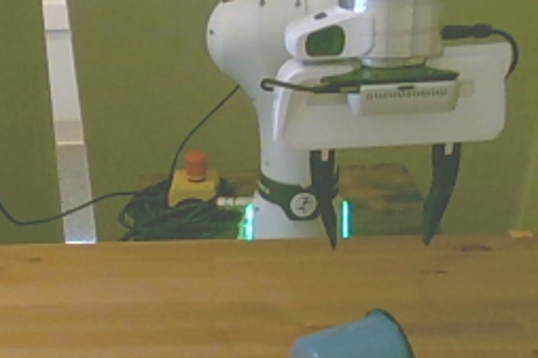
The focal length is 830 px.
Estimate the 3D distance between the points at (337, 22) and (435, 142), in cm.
14.1
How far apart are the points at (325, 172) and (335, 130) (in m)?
0.04
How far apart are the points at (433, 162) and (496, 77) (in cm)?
8.6
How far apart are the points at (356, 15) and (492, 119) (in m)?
0.15
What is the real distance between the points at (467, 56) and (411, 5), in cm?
7.6
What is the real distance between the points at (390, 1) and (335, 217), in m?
0.19
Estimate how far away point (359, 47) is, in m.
0.67
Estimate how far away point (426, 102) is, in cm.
70.3
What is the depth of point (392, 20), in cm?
64.9
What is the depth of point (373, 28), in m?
0.66
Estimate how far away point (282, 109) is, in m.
0.70
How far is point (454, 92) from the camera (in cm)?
70.1
